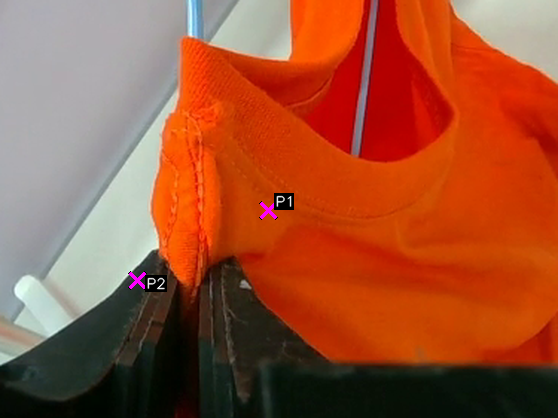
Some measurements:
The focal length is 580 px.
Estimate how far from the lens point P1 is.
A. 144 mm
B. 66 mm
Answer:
A
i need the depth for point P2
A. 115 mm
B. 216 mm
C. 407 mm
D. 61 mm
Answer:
A
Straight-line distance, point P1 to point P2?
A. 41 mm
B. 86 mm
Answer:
A
